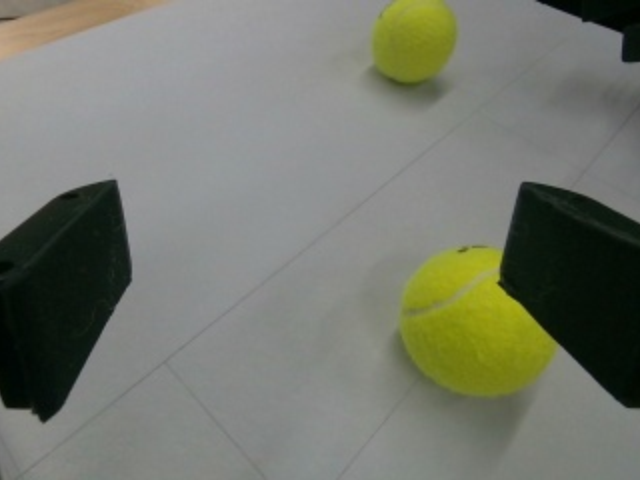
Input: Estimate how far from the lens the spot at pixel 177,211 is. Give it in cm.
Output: 26.1
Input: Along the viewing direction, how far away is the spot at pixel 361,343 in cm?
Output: 22.5
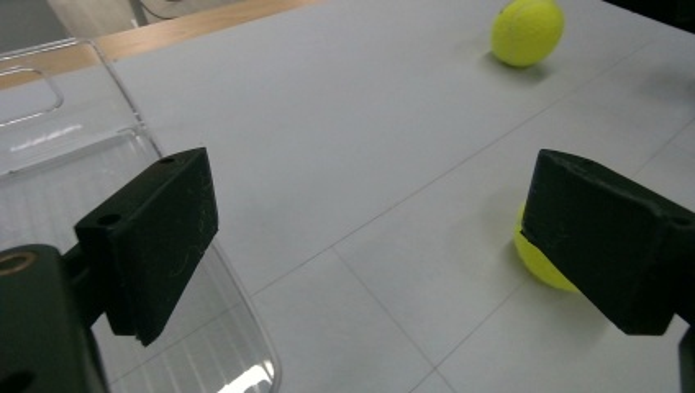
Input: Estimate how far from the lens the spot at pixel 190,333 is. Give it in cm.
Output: 19.0
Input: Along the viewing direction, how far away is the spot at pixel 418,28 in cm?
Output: 42.3
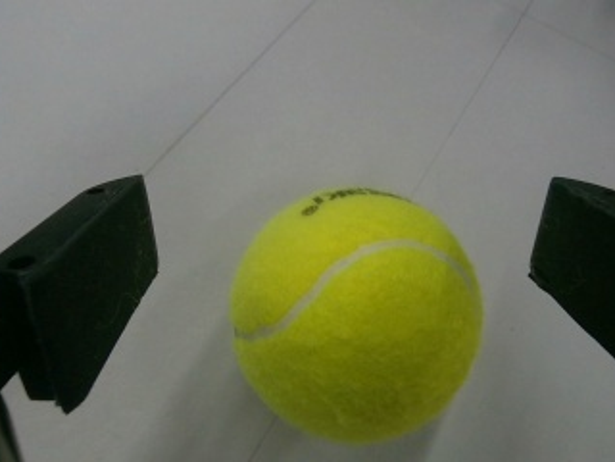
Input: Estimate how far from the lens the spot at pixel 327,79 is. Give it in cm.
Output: 18.9
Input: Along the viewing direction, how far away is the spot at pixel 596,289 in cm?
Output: 7.7
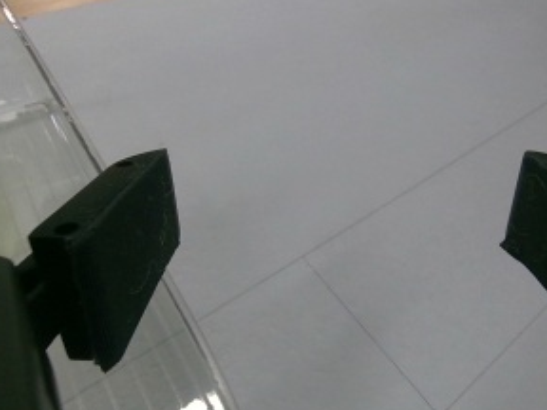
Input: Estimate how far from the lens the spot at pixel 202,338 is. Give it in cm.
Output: 18.0
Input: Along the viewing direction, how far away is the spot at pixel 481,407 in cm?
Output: 16.0
